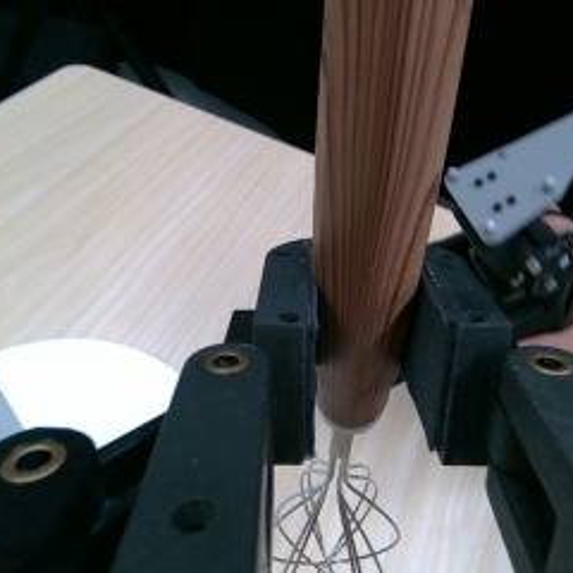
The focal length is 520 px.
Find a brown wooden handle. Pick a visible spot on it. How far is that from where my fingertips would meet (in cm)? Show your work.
Where the fingertips would meet: pixel (370, 296), depth ≈ 11.2 cm
Brown wooden handle: pixel (392, 41), depth ≈ 6.7 cm
Ahead = object depth − fingertip depth = 6.7 − 11.2 = -4.5 cm
Right of the fingertips ≈ -0.1 cm
Down from the fingertips ≈ -3.4 cm
Straight-line distance = √(ahead² + right² + down²) = √((-4.5)² + (-0.1)² + (-3.4)²) = 5.6 cm
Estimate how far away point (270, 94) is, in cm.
139.9
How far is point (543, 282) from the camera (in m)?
0.263
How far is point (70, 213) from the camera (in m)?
0.439
